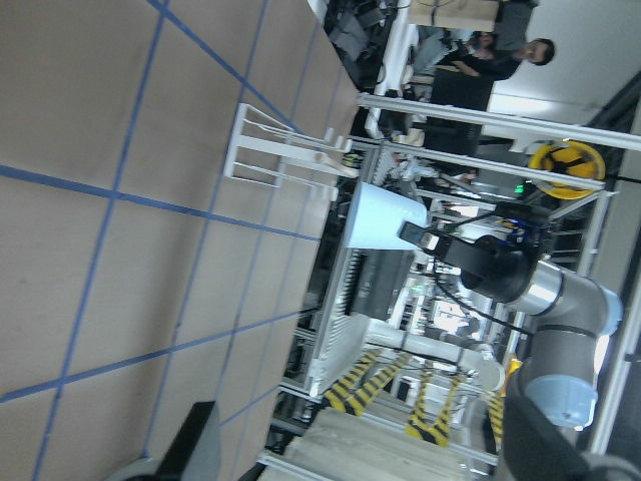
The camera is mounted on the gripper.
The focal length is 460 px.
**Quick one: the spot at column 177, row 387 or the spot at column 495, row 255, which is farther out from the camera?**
the spot at column 177, row 387

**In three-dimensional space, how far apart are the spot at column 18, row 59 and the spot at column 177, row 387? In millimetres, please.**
658 millimeters

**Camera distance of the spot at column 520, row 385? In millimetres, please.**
584 millimeters

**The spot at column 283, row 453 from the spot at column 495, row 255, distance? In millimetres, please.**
1374 millimeters

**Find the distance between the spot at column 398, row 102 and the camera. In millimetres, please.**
1456 millimeters

